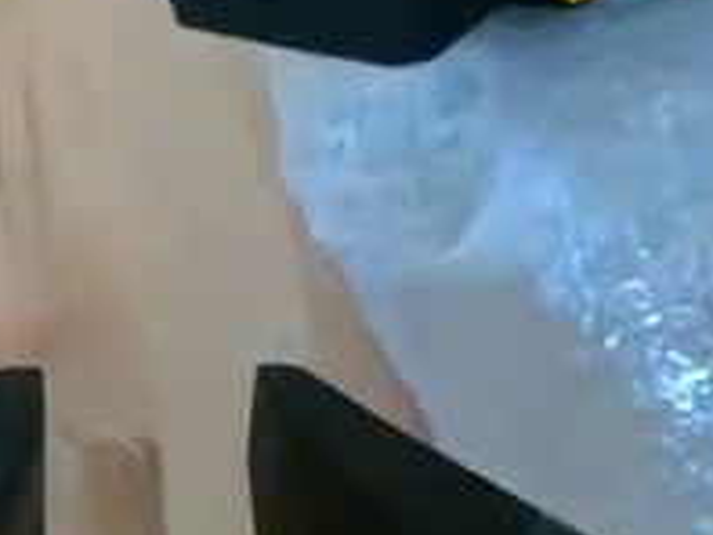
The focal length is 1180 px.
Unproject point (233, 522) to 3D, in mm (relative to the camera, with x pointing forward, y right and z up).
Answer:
(286, -30, -61)

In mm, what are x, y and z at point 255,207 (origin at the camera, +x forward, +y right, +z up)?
(349, -30, 18)

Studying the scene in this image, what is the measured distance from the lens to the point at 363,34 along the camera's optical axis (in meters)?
0.217

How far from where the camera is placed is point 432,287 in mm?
338

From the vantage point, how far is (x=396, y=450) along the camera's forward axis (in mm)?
91

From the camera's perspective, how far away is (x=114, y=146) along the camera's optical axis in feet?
1.146

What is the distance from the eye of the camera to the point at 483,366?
330 mm

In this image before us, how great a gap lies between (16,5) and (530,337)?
0.633ft

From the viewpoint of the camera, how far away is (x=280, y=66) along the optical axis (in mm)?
380

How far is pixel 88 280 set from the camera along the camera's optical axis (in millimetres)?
316

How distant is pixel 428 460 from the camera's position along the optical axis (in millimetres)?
90

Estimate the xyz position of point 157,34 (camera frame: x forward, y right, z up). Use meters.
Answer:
(0.384, -0.065, 0.077)

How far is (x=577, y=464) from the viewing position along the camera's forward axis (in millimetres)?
323

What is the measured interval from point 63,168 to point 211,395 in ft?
0.281
